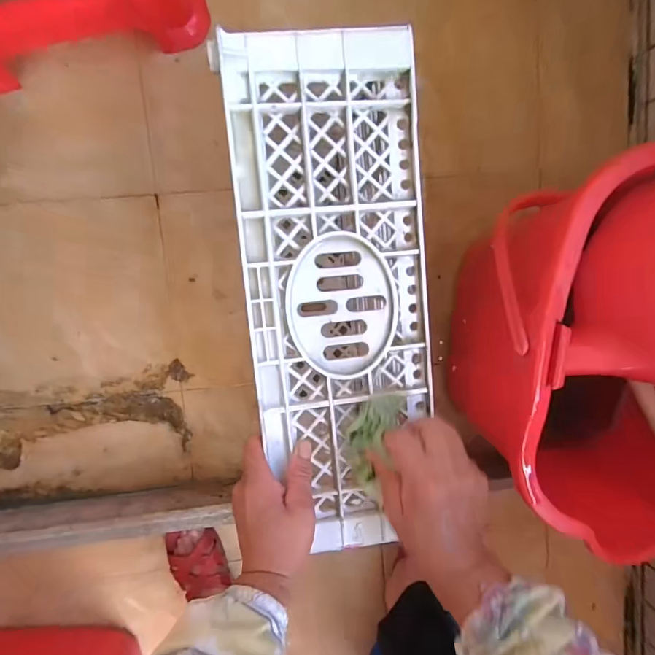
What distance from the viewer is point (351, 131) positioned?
345 millimetres

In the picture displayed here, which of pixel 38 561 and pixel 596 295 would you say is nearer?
pixel 596 295

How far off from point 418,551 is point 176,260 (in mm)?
517

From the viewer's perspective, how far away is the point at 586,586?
0.81 meters

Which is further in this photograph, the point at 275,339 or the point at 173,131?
the point at 173,131

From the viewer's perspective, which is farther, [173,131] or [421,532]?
[173,131]

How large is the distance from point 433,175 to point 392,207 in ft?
1.16

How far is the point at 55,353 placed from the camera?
63.6 cm

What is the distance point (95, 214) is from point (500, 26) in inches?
26.46

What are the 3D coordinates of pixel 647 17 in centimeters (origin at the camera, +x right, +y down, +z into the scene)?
(49.0, -47.6, 63.8)

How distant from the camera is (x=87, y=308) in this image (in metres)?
0.63

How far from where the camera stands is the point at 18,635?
2.296ft

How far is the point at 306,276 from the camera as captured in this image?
355 millimetres

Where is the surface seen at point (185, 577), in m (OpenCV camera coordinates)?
(-0.226, 0.398, 0.663)

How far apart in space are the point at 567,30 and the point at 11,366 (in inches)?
38.96

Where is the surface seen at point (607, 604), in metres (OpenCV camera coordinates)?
(0.537, 0.531, 0.799)

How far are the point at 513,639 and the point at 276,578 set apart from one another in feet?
0.54

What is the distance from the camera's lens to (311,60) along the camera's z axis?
13.02 inches

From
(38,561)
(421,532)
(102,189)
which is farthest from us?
(38,561)

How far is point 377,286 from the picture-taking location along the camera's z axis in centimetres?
36.8

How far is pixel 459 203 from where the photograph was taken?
0.67 m

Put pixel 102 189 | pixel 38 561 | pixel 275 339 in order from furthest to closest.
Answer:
1. pixel 38 561
2. pixel 102 189
3. pixel 275 339

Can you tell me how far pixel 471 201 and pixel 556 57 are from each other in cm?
24.7
